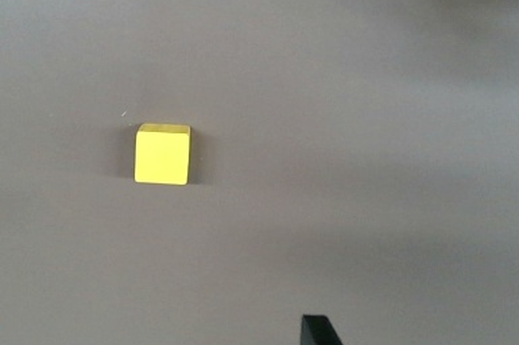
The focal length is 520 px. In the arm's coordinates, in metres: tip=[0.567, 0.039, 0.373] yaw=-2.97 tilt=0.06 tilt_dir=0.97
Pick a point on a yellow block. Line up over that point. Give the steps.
Yellow block: pixel (161, 143)
Spot straight below the gripper: (186, 146)
Offset right in the image ≈ -0.024 m
Offset up in the image ≈ 0.003 m
Image right, in the arm's axes = (cos(yaw), sin(yaw)) = (cos(-2.97), sin(-2.97)) = (-0.985, -0.171)
Image up, in the arm's axes = (-sin(yaw), cos(yaw)) = (0.171, -0.985)
Move = offset right × image right + offset up × image up = -0.024 × (-0.985, -0.171) + 0.003 × (0.171, -0.985) = (0.024, 0.001) m
Goal = tip + move = (0.567, 0.039) + (0.024, 0.001) = (0.591, 0.040) m
Length of the move = √(0.024² + 0.001²) = 0.024 m
Lined up before the move (within 0.02 m)? 0.024 ≥ 0.02, so no
